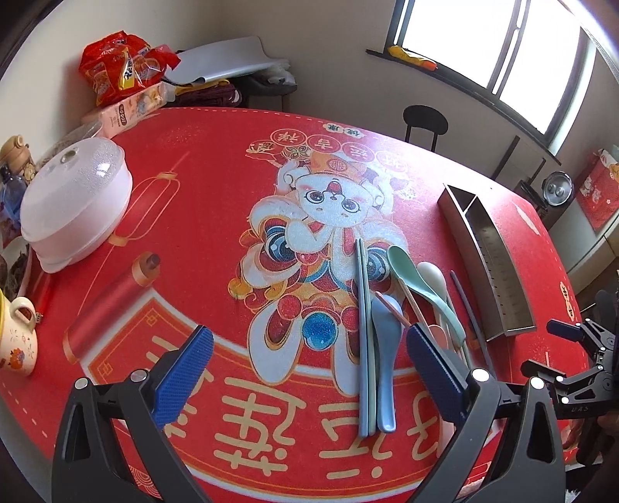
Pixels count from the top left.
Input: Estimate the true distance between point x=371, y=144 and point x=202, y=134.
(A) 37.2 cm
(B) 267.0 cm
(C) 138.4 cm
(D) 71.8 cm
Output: (A)
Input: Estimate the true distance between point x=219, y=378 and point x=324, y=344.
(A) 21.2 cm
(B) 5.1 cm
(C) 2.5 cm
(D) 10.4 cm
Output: (D)
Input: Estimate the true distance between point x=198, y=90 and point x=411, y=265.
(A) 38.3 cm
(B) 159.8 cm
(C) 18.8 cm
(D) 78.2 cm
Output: (D)
